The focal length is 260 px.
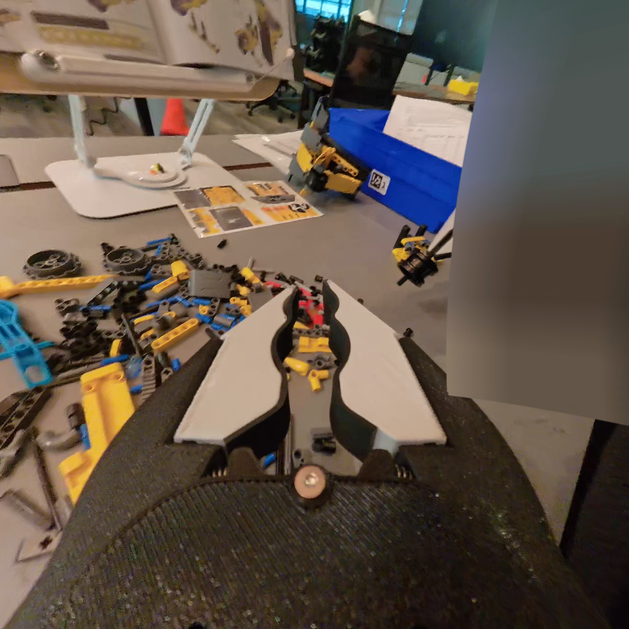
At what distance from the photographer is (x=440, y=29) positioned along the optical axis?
14.157 ft

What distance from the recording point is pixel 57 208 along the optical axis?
0.307 meters

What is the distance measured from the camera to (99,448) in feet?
0.504

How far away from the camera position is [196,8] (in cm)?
25.2

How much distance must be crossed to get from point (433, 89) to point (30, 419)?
173.72 inches

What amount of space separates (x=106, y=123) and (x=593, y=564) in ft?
11.733

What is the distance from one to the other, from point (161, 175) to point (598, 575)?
0.568 m

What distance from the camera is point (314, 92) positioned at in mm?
1890

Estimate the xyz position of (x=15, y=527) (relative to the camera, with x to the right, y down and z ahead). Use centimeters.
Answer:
(-15.0, 10.6, 13.2)

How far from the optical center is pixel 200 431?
6.5 centimetres

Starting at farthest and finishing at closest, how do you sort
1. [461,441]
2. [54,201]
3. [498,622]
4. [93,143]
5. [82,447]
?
1. [93,143]
2. [54,201]
3. [82,447]
4. [461,441]
5. [498,622]

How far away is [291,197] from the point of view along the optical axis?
1.434 feet

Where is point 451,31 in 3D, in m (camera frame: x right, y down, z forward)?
(2.205, -4.533, 4.234)

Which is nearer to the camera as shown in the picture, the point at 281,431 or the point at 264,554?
the point at 264,554

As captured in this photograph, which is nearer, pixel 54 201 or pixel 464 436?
pixel 464 436

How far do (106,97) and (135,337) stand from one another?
161.35 inches

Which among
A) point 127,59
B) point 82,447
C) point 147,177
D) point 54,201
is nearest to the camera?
point 82,447

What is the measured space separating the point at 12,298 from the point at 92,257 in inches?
2.75

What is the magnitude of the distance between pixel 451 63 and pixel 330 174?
612.7cm

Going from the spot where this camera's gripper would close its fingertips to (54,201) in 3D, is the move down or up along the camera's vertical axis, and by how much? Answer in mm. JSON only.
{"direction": "up", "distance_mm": 120}

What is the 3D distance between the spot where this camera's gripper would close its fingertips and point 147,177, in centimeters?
36.5

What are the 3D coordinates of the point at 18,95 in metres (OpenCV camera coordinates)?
(-2.690, -1.991, 2.399)

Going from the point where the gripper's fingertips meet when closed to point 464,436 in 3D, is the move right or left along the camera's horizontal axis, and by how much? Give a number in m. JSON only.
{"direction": "right", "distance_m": 0.037}

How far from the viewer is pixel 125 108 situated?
1.750 meters

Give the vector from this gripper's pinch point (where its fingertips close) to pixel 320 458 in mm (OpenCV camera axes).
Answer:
(4, 113, 27)

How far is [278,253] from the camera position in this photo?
1.075 feet
